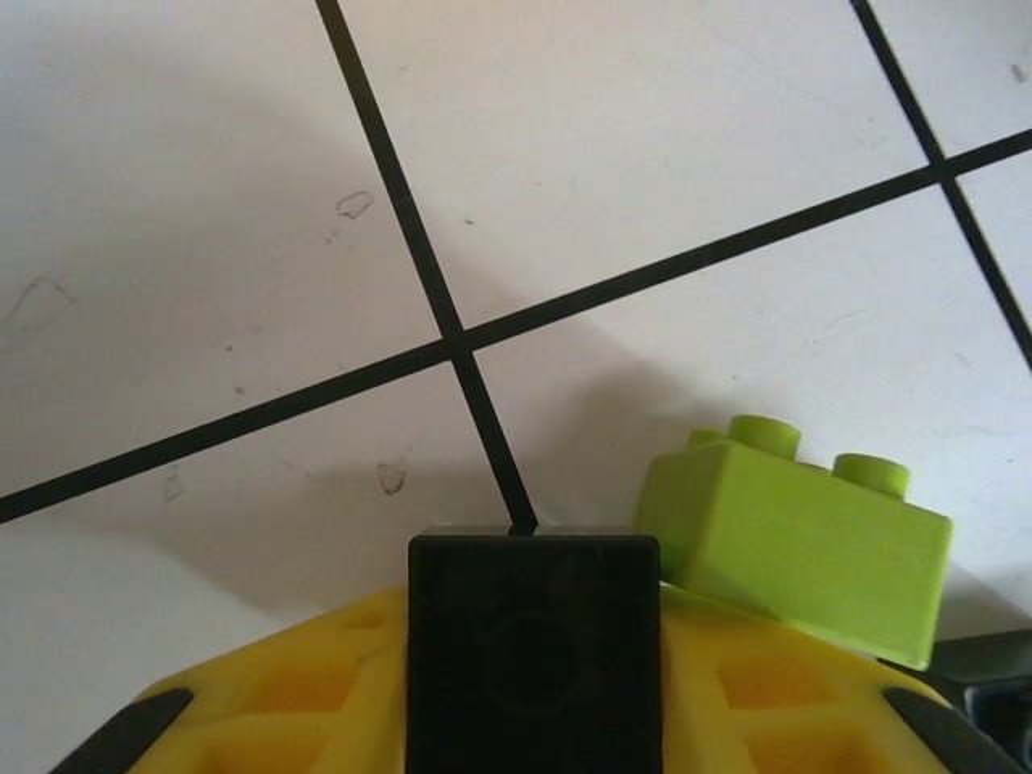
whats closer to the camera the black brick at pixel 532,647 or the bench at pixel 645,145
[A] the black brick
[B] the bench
[A]
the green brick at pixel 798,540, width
2.0 cm.
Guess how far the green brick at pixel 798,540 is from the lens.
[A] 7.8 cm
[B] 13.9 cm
[A]
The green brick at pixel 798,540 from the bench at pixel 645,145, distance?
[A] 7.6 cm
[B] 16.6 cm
[A]
